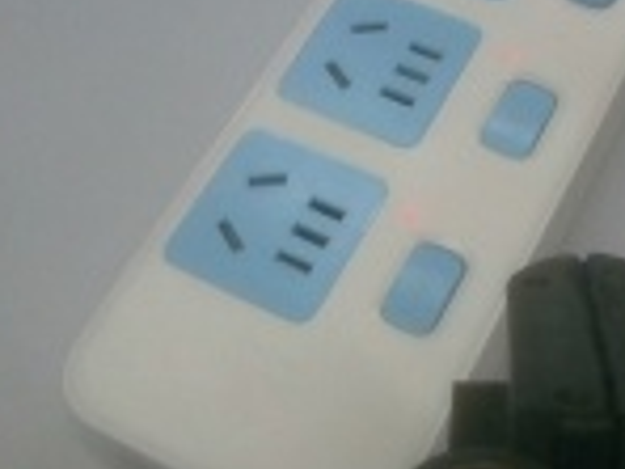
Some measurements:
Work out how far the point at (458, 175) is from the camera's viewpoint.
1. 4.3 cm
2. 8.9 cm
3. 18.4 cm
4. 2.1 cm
3
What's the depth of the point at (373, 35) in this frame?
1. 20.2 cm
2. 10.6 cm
1
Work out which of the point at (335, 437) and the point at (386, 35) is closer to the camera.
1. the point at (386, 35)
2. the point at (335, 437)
2
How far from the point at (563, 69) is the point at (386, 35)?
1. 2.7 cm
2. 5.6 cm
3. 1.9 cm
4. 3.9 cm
4
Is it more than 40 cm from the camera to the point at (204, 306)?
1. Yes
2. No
2
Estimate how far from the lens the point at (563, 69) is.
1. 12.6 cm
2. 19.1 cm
2
